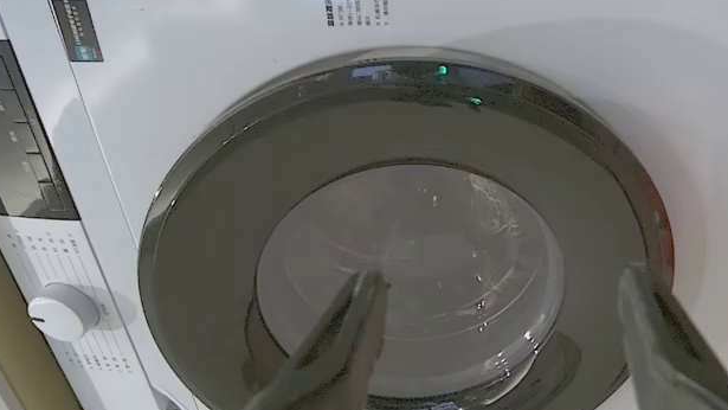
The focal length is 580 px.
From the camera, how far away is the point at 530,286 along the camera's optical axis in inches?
23.44

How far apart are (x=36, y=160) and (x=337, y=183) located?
9.82 inches

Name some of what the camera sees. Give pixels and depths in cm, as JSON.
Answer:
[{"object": "dark label strip", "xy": [70, 11], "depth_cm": 47.1}]

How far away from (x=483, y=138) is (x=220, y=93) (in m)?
0.209

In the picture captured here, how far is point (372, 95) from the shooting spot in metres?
0.421

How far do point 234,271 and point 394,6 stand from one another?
0.275 metres

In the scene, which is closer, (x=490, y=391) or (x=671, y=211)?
(x=671, y=211)

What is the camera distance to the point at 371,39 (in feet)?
1.489

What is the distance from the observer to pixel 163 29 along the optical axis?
466 millimetres

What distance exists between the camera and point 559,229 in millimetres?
507

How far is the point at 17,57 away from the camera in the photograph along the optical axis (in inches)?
19.63

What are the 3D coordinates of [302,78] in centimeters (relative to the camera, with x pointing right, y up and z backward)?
(-4.0, 8.7, -42.4)

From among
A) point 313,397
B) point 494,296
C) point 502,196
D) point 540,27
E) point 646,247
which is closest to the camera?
point 313,397

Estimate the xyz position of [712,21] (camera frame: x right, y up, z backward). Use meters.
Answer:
(0.285, 0.152, -0.425)

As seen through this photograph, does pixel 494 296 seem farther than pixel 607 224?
Yes

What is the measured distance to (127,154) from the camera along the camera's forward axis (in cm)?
52.7

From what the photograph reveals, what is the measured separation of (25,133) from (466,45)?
366mm

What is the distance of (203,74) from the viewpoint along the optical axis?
1.576ft
